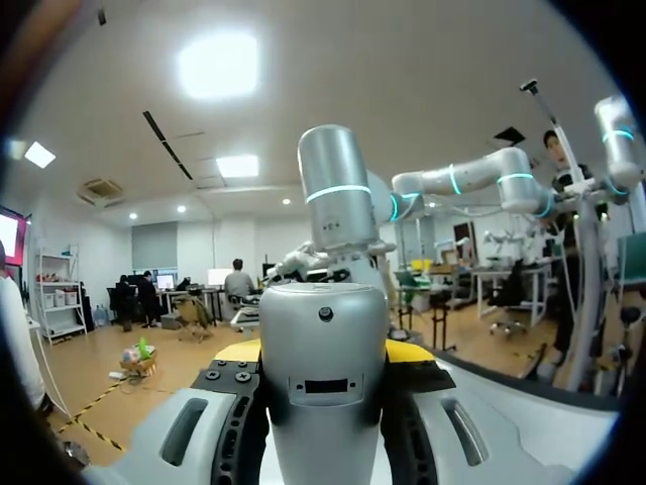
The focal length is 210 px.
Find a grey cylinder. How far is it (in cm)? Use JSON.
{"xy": [330, 161], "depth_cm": 27.2}
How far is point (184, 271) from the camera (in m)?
4.221
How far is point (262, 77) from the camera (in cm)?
132.5
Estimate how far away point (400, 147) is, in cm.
271.4
